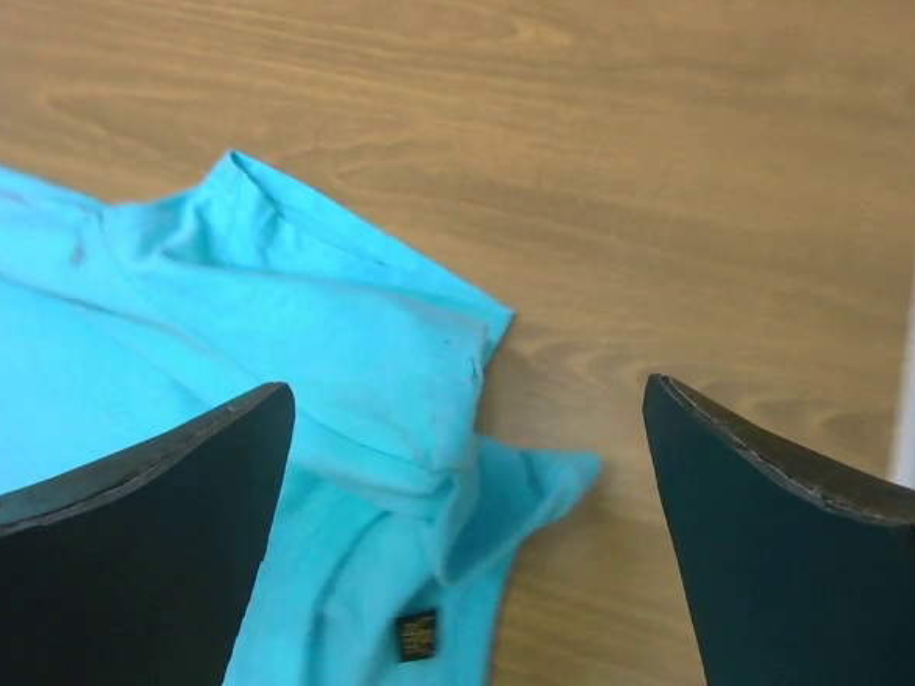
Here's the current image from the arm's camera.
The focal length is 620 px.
Operator: Should someone behind the camera, looking the same way, grab the t-shirt at (136, 314) with their right or left hand to avoid reaching across their body?
Robot: left
Operator: Would the t-shirt at (136, 314) be on the right or left hand side of a person facing the camera head-on?
Robot: right
